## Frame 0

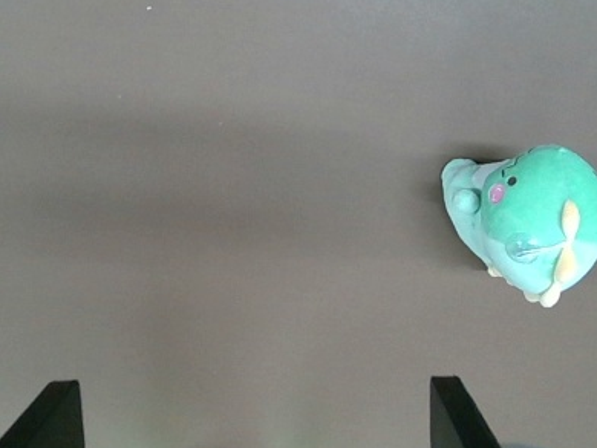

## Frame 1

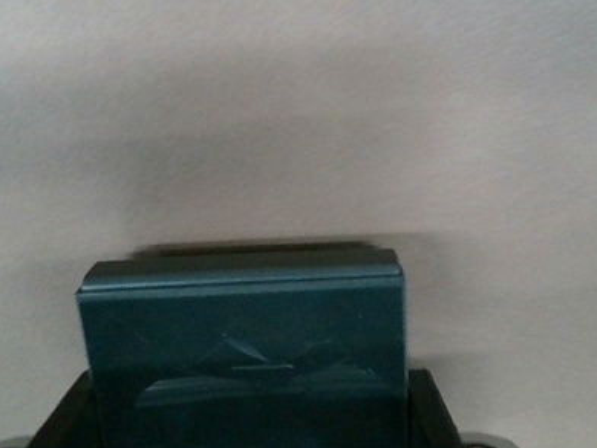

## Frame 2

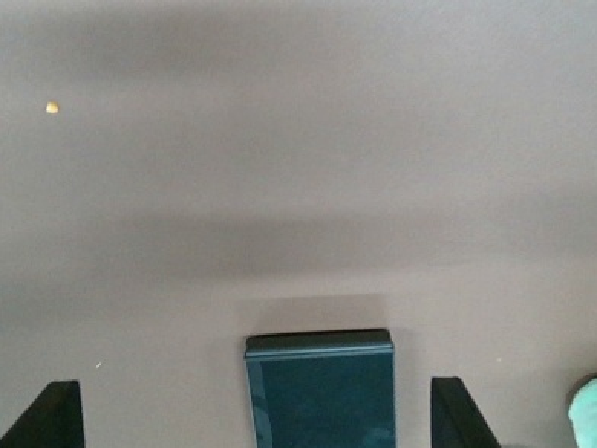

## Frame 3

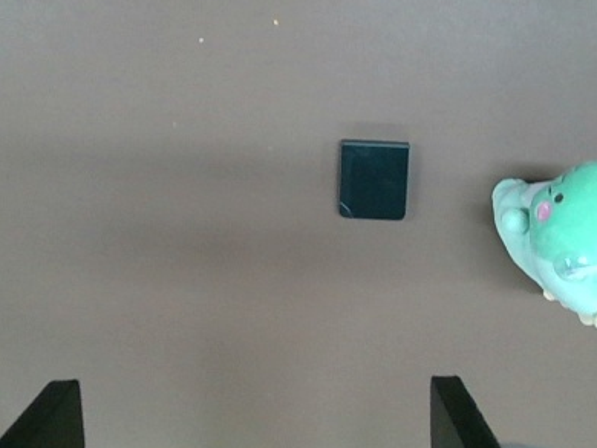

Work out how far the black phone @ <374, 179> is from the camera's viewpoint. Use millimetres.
627 millimeters
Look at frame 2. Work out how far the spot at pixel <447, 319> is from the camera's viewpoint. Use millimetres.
292 millimeters
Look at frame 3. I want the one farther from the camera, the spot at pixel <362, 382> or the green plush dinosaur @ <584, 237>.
The spot at pixel <362, 382>
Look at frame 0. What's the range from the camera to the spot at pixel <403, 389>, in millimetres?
713 millimeters
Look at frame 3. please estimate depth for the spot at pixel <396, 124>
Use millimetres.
620 millimeters
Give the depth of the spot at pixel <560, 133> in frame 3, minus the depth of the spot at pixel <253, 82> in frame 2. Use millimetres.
350 millimeters
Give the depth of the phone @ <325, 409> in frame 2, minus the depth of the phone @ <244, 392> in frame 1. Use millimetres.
163 millimeters
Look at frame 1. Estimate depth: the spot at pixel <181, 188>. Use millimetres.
141 millimeters
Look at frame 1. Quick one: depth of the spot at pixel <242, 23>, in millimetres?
127 millimeters
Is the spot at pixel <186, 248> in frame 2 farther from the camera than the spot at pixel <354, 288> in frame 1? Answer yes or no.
Yes
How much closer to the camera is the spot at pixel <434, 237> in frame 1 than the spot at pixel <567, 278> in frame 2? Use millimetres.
139 millimeters
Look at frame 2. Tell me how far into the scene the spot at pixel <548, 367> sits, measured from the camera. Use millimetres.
301 millimeters
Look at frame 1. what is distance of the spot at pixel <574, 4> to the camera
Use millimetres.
123 millimeters
